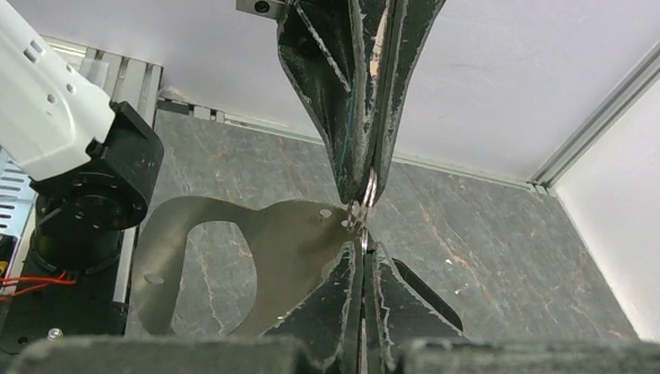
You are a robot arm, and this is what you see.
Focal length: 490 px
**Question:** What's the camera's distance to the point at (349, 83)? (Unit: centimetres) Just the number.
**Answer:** 16.6

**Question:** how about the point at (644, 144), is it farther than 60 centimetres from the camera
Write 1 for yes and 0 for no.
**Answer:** 1

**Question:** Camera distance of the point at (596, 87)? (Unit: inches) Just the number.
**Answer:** 31.2

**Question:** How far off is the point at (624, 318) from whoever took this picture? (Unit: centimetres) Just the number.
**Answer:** 70.8

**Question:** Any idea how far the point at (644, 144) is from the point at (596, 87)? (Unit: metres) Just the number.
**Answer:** 0.124

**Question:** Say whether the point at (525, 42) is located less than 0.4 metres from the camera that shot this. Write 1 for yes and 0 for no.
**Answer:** 0

